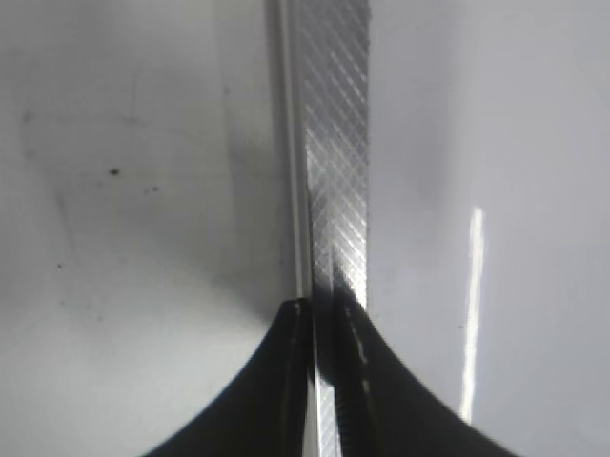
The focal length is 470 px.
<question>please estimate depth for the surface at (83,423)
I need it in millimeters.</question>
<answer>Its depth is about 129 mm.</answer>
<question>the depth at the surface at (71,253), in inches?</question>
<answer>The surface at (71,253) sits about 4.5 in away.</answer>
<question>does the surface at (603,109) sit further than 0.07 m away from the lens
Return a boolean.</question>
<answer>True</answer>
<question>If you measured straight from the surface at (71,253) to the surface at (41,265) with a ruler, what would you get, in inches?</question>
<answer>Just about 0.3 in.</answer>
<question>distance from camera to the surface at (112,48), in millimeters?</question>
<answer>The camera is 102 mm from the surface at (112,48).</answer>
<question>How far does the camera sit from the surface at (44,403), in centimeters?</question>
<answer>About 12.4 cm from the camera.</answer>
